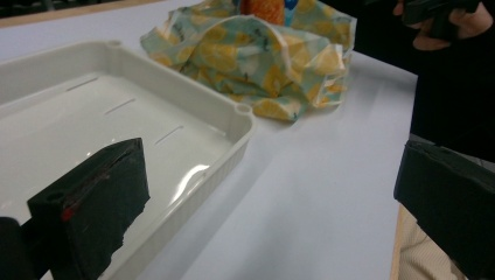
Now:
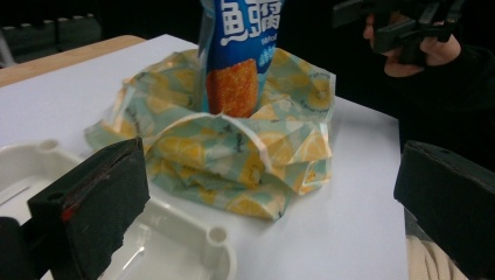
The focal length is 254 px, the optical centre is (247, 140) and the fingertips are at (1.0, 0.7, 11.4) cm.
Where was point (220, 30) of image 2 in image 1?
out of view
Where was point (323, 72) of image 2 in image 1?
[346, 17]
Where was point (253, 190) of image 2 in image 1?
[274, 98]
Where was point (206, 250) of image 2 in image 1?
[232, 121]
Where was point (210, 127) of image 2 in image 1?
[242, 31]
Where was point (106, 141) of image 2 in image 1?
[158, 45]
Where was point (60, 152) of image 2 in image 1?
[123, 48]
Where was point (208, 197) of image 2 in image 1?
[236, 98]
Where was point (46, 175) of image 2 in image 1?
[109, 71]
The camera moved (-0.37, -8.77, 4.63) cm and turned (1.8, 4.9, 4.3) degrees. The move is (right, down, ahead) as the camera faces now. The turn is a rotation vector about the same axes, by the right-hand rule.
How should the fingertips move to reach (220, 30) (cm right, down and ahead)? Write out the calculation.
Same point in image 1: out of view, so can't triangulate
Estimated depth ≈ 21.9 cm
Right of the camera = (x - centre x) * depth / focal length = (220 - 247) * 21.9 / 254 = -2.3 cm
Down from the camera = (y - centre y) * depth / focal length = (30 - 140) * 21.9 / 254 = -9.5 cm
Offset = (right, down, depth) - fingertips = (-2.3, -9.5, 21.9) - (1.0, 0.7, 11.4) = (-3.3, -10.2, 10.5) cm
Between the fingers? no
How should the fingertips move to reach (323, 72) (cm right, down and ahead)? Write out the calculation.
Same point in image 1: (346, 17)
Lens distortion: small
Corrected for the turn = (346, 17) rotated by (-1.8, -4.9, -4.3) degrees = (312, 24)
Disparity in y = 24 - 72 = -48 px
Pixels from centre = 24 - 140 = -116 px
Depth = (focal length * move down - pixels from centre * move ahead) / disparity = (254 * (-8.77) - (-116) * 4.63) / (-48) = (-2227.58 - (-537.08)) / (-48) = -1690.5 / (-48) = 35.2 cm
Right of the camera = (x - centre x) * depth / focal length = (323 - 247) * 35.2 / 254 = 10.5 cm
Down from the camera = (y - centre y) * depth / focal length = (72 - 140) * 35.2 / 254 = -9.4 cm
Offset = (right, down, depth) - fingertips = (10.5, -9.4, 35.2) - (1.0, 0.7, 11.4) = (9.5, -10.1, 23.8) cm
Between the fingers? no
